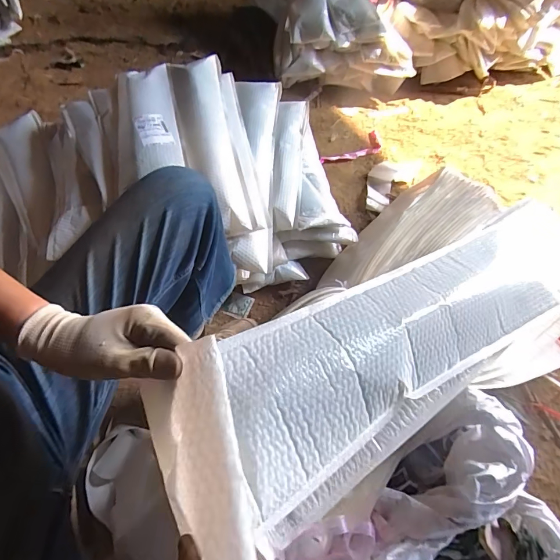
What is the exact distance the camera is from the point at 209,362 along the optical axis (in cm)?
28.9

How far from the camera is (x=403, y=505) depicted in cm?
62.0

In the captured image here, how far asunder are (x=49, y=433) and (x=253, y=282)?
0.536 meters

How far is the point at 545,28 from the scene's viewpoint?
130.6 cm

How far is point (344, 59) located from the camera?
1274mm

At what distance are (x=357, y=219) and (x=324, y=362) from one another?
29.25 inches

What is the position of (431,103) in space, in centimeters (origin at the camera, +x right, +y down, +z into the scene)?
(57.6, -68.3, 138.6)

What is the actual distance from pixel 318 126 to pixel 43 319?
118.8 cm

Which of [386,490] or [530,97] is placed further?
[530,97]

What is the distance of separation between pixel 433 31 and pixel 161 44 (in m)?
1.076

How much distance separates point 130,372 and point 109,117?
0.858 metres

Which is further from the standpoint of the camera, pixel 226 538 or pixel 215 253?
pixel 215 253

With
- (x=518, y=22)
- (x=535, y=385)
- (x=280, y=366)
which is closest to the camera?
(x=280, y=366)

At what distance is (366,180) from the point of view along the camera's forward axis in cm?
117.8

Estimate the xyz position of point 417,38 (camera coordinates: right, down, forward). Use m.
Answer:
(0.518, -0.917, 1.334)

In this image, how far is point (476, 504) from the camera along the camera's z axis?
0.578 meters

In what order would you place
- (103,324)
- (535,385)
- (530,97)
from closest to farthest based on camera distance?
(103,324), (535,385), (530,97)

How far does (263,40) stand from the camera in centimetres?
135.1

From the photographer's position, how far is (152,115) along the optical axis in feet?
2.765

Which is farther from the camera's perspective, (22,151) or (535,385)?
(22,151)

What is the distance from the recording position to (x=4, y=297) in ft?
1.034

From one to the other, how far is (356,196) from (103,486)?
951mm

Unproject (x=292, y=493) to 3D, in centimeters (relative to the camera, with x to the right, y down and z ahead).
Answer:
(1.0, 20.3, 39.3)
